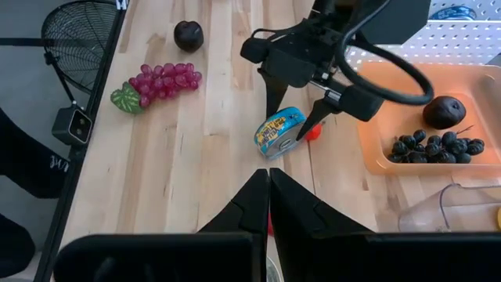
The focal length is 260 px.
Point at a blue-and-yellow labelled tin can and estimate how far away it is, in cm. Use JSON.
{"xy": [275, 135], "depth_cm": 34.8}
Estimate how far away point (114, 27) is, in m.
0.534
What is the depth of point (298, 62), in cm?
25.5
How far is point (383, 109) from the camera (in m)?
0.465
